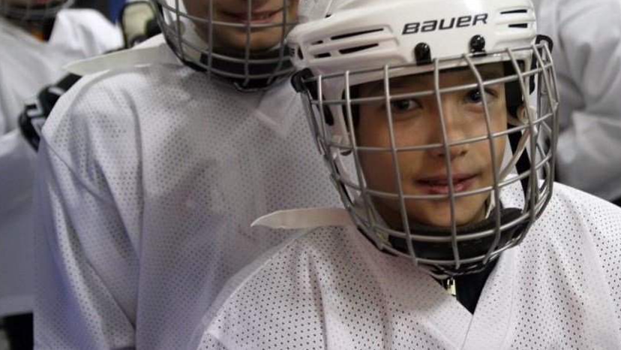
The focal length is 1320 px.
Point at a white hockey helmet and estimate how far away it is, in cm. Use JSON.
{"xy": [434, 40], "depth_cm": 124.2}
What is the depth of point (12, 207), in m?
2.091
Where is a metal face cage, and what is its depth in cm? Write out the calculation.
Position in the image: (442, 152)
Edge pixels: (319, 147), (554, 152)
Span in the image = √((554 − 319)² + (152 − 147)²) = 235 px
Real span ≈ 22.5 cm
Distance from the camera = focal length × real span ÷ span in the image = 1320 × 22.5 ÷ 235 = 126.4 cm
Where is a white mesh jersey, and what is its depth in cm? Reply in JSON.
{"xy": [514, 306], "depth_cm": 130.2}
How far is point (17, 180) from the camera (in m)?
2.026
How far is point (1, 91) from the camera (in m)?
2.156
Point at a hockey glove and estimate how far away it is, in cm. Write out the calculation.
Position in the image: (42, 108)
Edge pixels: (23, 136), (67, 74)
Span in the image = √((67 − 23)² + (136 − 74)²) = 76 px
Real span ≈ 10.1 cm
Distance from the camera = focal length × real span ÷ span in the image = 1320 × 10.1 ÷ 76 = 175.4 cm
